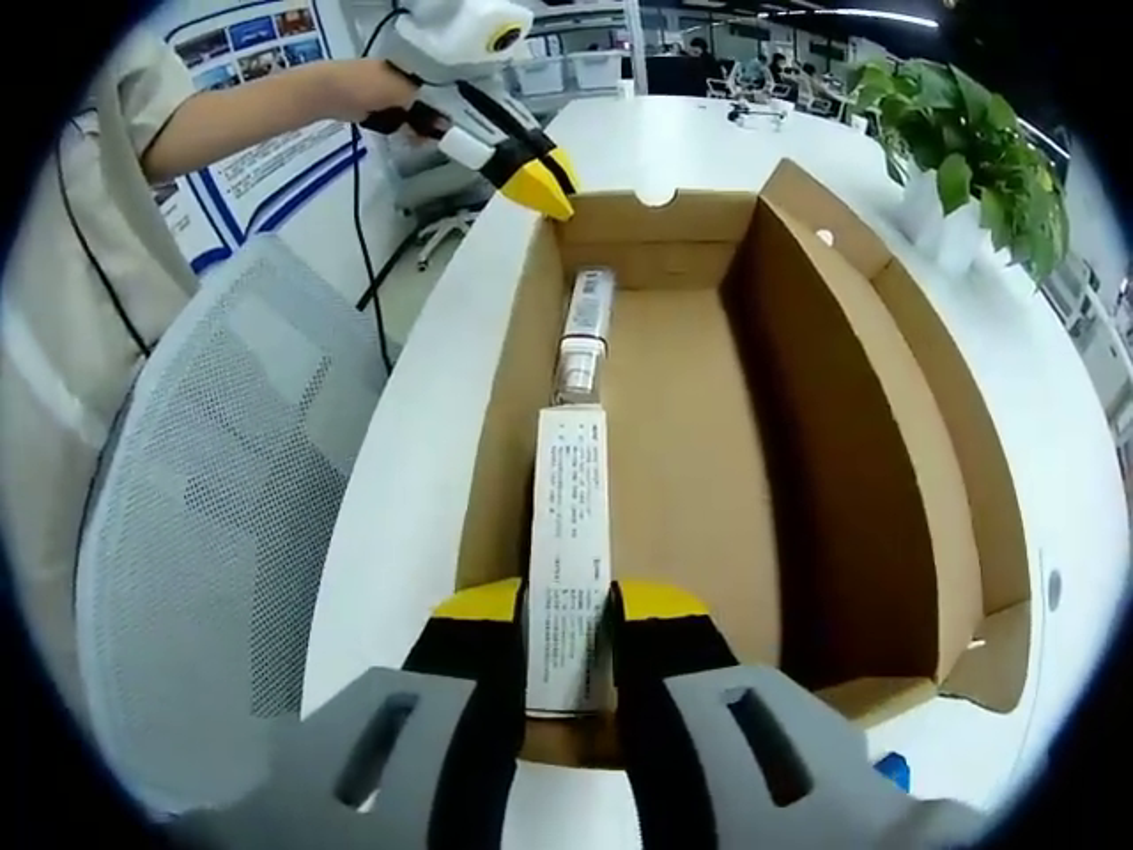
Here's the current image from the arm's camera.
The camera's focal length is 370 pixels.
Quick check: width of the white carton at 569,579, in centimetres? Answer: Around 2.6 cm.
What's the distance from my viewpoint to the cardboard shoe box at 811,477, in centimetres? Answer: Around 16.0 cm.
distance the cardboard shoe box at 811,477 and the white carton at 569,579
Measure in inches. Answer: Around 5.3 in.
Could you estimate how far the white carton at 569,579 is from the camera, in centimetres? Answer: Around 11.4 cm.
